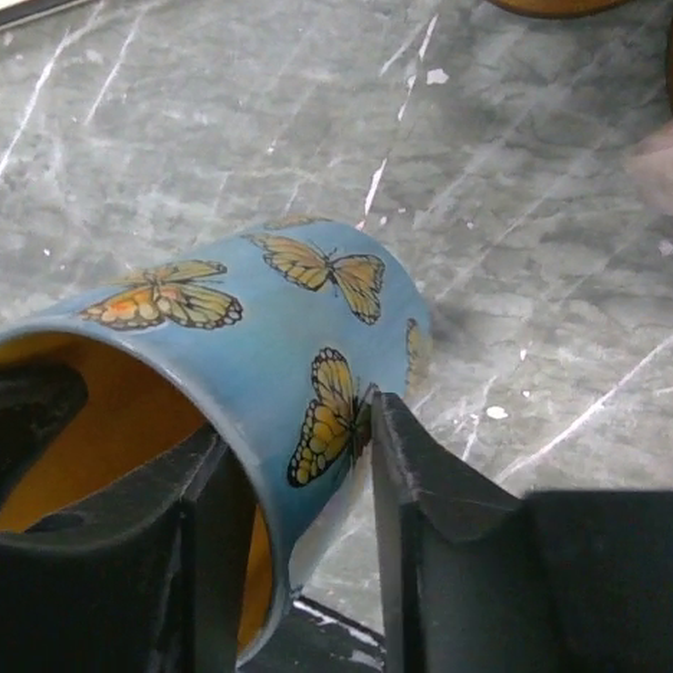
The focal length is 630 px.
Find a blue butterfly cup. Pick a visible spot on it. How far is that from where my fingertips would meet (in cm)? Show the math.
Where the fingertips would meet: pixel (316, 403), depth ≈ 14.9 cm
Blue butterfly cup: pixel (246, 335), depth ≈ 12.4 cm
Ahead = object depth - fingertip depth = 12.4 - 14.9 = -2.5 cm
Right of the fingertips ≈ -1.3 cm
Down from the fingertips ≈ -1.7 cm
Total distance = √(ahead² + right² + down²) = √((-2.5)² + (-1.3)² + (-1.7)²) = 3.3 cm
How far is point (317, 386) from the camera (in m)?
0.130
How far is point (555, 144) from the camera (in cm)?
24.2
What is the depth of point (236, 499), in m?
0.104
